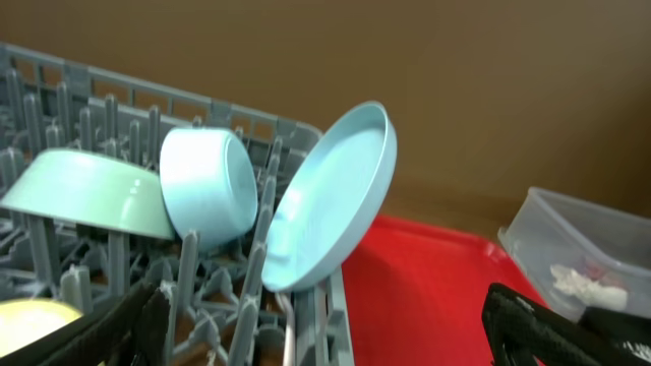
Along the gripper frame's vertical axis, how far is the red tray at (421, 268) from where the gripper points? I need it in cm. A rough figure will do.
Shift 22 cm down.

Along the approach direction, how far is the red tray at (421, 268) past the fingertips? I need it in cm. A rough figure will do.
About 27 cm, forward only.

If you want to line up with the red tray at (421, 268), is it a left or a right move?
That's right.

